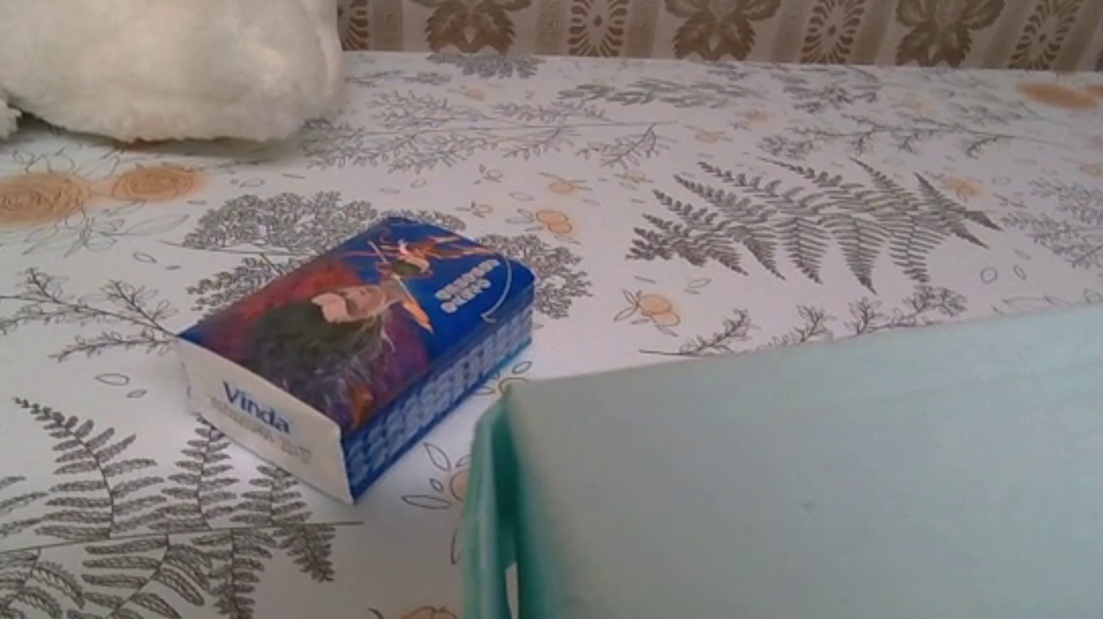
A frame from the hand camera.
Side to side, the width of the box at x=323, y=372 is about 5.2 cm.
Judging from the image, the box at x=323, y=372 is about 7.7 cm long.
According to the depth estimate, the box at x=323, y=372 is 16.8 cm from the camera.
